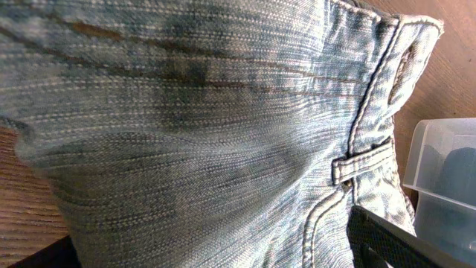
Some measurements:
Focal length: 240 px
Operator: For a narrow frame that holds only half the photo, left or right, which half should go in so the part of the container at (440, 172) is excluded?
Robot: Left
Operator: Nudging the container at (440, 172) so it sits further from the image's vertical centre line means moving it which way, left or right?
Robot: Right
